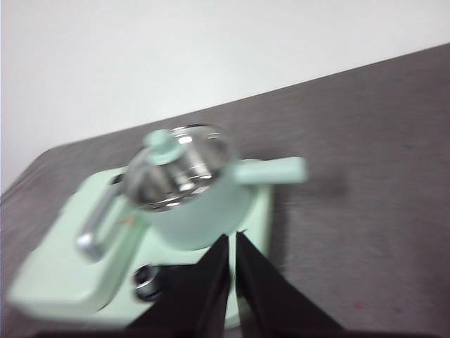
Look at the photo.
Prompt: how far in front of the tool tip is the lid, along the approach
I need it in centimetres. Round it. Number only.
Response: 27

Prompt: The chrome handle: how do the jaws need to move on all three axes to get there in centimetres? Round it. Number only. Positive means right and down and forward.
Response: [-18, +16, +23]

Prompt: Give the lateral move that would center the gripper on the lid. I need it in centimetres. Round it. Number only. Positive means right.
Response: -6

